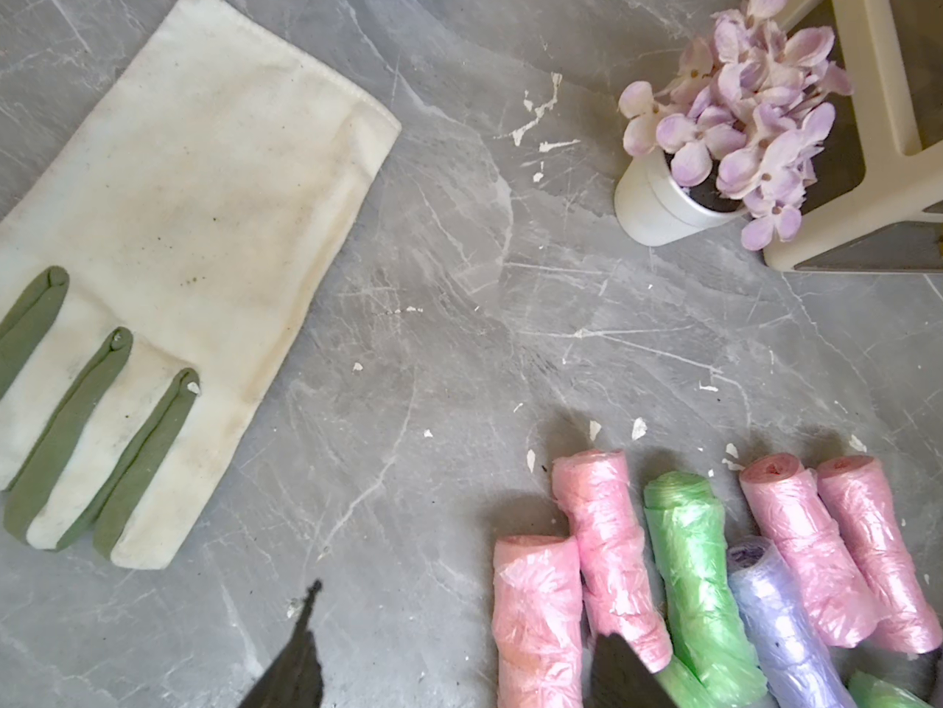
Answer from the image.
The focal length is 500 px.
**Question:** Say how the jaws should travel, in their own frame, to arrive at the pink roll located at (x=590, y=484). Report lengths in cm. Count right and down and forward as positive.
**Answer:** [6.9, 6.5, 13.5]

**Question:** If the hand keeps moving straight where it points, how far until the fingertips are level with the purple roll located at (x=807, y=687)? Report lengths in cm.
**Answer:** 10.4

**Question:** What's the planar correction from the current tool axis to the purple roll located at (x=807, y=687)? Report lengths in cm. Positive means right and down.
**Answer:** [19.0, 16.7]

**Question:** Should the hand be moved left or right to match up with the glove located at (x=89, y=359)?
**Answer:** left

